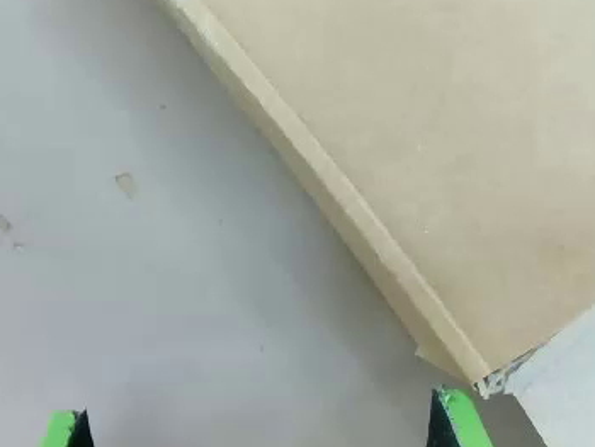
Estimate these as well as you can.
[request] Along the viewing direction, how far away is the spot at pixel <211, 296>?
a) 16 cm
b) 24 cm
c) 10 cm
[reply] b
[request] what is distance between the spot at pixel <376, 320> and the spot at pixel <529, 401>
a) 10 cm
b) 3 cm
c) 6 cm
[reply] a
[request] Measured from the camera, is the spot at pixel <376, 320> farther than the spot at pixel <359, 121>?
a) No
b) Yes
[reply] b
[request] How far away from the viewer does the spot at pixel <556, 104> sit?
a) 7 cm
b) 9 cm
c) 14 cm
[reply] c
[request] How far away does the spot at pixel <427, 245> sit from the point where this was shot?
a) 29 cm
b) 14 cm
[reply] b
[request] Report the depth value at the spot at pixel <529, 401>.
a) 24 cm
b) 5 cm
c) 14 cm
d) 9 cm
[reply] c
